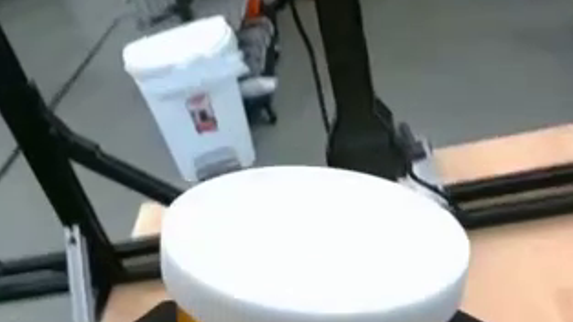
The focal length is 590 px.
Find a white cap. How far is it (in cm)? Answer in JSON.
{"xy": [317, 255], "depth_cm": 7.8}
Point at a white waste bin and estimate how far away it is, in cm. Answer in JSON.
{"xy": [183, 63], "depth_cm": 226.9}
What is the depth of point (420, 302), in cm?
7.2
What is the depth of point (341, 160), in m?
0.639
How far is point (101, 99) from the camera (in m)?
3.705
